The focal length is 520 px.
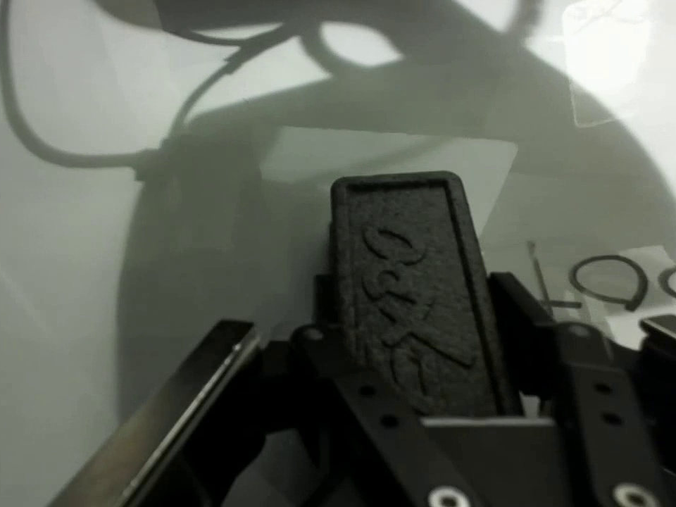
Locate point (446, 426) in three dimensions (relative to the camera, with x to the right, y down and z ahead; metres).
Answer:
(0.020, 0.032, 0.096)

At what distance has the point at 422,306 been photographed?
15.7 cm

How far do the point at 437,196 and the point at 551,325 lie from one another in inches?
2.77

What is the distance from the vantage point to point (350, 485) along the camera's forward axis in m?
0.08

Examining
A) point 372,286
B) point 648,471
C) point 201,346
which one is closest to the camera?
point 648,471

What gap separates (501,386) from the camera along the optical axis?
14.0cm

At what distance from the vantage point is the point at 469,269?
6.47 inches

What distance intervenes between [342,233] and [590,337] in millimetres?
82

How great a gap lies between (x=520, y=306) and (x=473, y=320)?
0.053 ft

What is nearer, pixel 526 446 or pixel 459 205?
pixel 526 446

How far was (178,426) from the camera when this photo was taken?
3.55 inches

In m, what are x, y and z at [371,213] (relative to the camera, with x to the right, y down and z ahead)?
(0.012, -0.014, 0.181)

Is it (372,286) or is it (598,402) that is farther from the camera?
(372,286)

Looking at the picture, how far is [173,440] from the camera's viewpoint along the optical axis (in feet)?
0.28

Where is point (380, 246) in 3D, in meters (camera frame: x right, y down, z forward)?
(0.014, -0.002, 0.171)

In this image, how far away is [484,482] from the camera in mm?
83

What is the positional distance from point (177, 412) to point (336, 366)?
0.104ft

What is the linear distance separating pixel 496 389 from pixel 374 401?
0.06 metres

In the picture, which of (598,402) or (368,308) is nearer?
(598,402)

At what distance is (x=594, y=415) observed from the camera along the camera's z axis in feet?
0.29

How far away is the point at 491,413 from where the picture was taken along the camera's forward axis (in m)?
0.14

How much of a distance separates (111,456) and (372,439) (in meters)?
0.04

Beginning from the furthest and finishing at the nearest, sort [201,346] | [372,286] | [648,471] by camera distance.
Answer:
1. [372,286]
2. [201,346]
3. [648,471]
